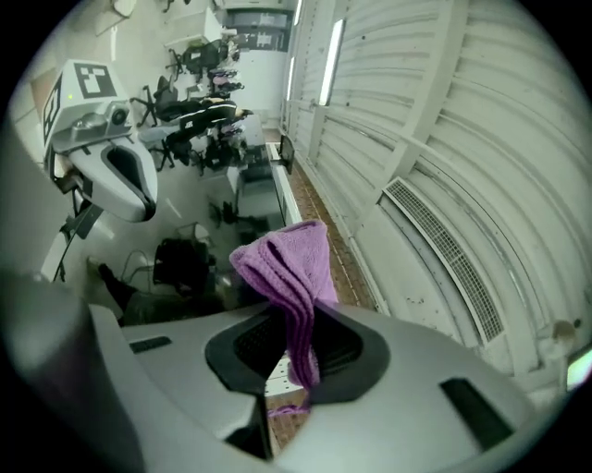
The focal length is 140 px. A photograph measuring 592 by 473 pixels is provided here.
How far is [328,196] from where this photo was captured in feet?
6.14

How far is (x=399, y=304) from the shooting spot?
86.0 cm

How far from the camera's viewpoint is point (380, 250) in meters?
1.04

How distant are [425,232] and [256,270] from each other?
100.4 centimetres

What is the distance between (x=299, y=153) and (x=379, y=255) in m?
2.63

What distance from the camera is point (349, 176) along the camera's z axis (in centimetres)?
183.4

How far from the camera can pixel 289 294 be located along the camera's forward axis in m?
0.09

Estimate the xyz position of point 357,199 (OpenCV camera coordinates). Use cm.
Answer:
(74.8, -46.5, 173.4)

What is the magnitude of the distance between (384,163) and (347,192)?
2.454 ft

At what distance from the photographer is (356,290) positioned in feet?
3.84

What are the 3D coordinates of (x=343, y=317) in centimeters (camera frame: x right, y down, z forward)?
(2.5, 4.8, 7.2)

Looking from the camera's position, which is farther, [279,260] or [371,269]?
[371,269]

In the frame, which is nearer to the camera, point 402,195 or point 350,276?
point 402,195

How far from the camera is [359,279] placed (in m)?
1.23

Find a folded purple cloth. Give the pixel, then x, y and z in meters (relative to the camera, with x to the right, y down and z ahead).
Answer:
(286, 269), at (-0.009, 0.023, 0.089)

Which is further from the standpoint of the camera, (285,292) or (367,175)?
(367,175)

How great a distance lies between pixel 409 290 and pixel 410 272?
0.416 feet

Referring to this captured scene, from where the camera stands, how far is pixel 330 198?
1.86 meters
